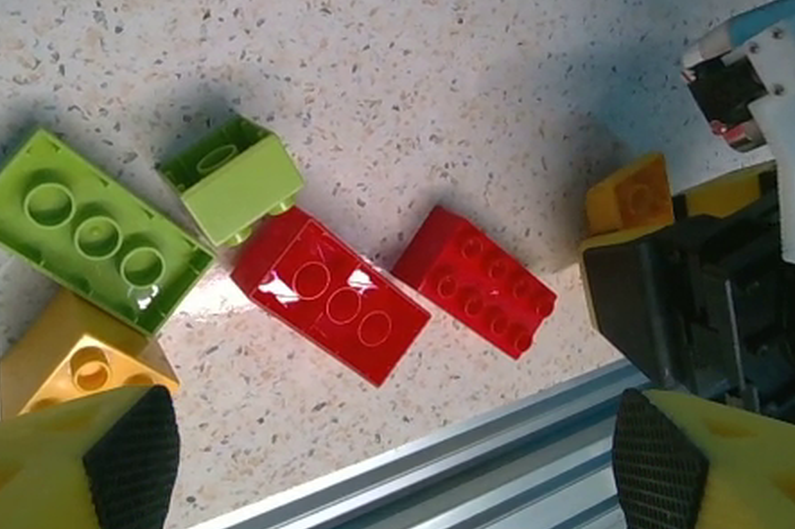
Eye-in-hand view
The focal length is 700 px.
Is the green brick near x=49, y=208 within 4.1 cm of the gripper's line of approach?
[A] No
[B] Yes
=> A
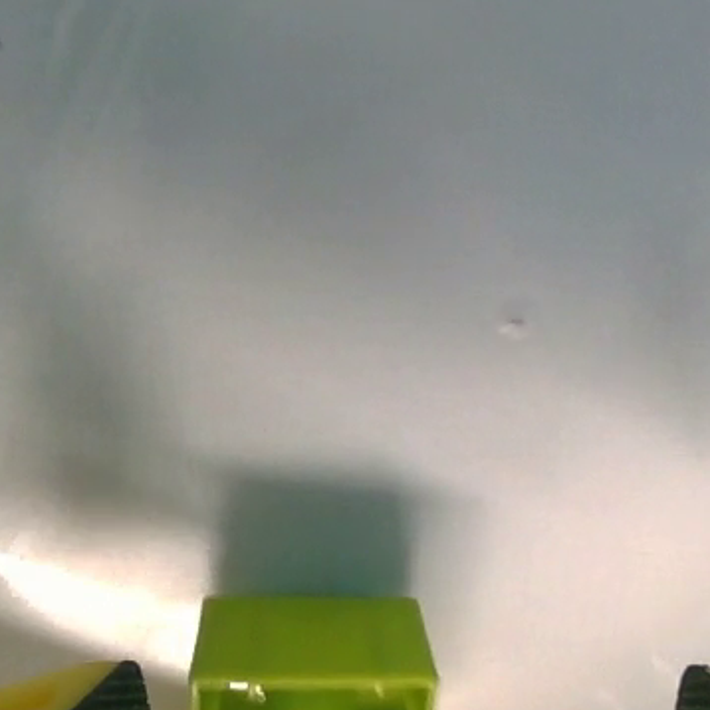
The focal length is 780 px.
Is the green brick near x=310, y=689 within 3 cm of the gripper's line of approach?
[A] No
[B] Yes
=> B
